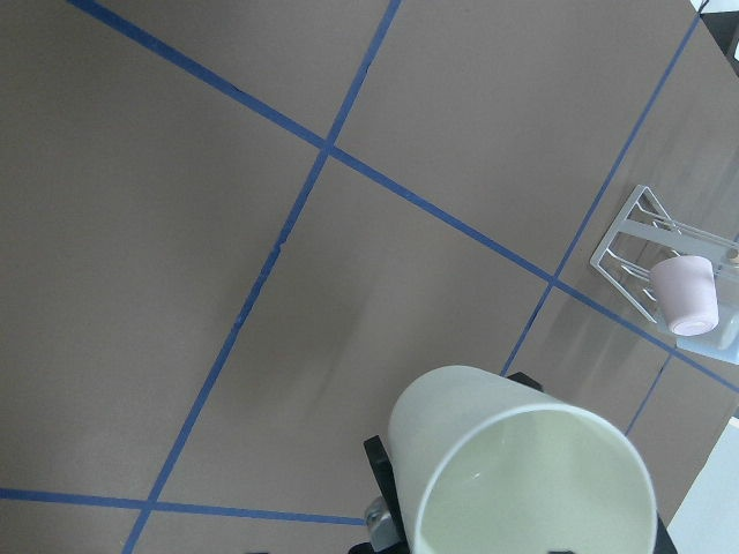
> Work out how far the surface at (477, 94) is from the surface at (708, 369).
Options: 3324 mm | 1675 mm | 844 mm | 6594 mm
844 mm
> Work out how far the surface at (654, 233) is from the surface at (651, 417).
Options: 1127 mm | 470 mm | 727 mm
470 mm
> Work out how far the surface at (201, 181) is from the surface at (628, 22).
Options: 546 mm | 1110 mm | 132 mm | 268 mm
546 mm
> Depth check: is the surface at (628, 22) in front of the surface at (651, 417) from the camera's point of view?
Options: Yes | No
Yes
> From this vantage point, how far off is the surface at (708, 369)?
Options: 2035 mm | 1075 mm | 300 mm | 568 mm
1075 mm
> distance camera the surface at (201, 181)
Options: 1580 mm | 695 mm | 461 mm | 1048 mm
461 mm
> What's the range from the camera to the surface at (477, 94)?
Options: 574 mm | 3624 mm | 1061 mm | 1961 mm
574 mm
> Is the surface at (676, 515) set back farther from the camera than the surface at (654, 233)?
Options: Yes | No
Yes
